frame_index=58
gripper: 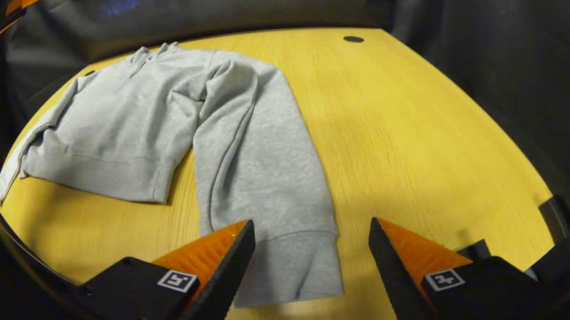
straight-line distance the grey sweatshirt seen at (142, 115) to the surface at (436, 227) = 42cm
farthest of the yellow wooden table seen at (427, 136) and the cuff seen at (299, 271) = the yellow wooden table
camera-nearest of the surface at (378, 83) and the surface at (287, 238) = the surface at (287, 238)
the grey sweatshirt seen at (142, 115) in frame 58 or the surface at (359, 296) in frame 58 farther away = the grey sweatshirt seen at (142, 115) in frame 58
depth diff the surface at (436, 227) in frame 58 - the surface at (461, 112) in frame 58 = -10cm
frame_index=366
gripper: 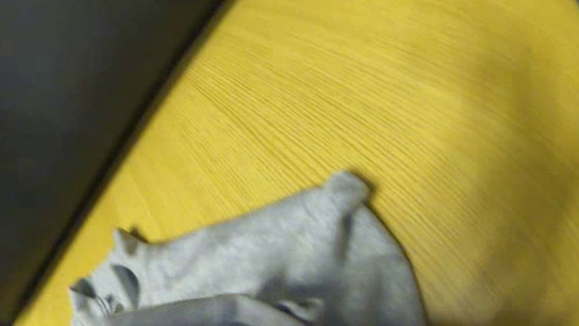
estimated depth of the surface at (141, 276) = 27cm
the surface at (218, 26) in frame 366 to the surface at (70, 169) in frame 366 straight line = 27cm
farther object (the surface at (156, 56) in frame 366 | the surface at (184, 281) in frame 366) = the surface at (156, 56) in frame 366
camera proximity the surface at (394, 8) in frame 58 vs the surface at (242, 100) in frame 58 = the surface at (242, 100) in frame 58
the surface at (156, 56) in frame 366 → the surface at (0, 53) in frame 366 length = 17cm
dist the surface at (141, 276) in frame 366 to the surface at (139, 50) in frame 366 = 26cm
